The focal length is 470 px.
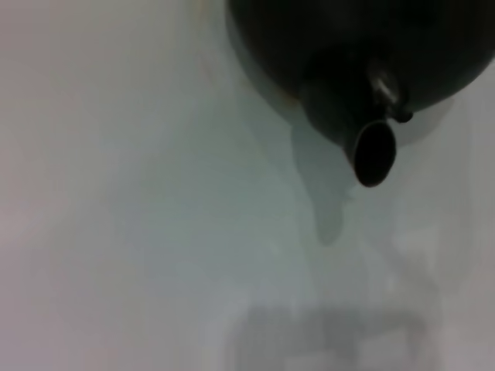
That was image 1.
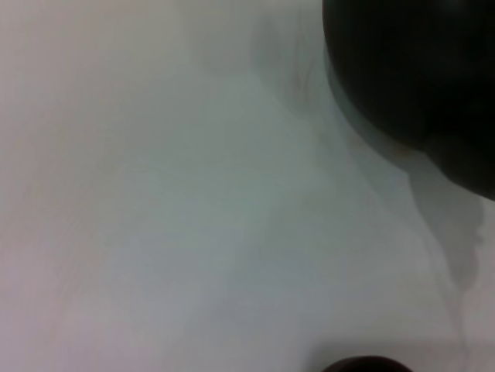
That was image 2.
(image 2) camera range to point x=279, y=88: 0.224 meters
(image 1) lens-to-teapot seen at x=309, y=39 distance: 0.163 meters
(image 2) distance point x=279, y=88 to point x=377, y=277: 0.098 meters
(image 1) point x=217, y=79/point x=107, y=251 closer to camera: point x=107, y=251
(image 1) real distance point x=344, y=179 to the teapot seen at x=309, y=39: 0.081 meters
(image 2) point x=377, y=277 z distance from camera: 0.205 meters
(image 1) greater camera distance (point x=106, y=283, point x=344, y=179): point x=344, y=179
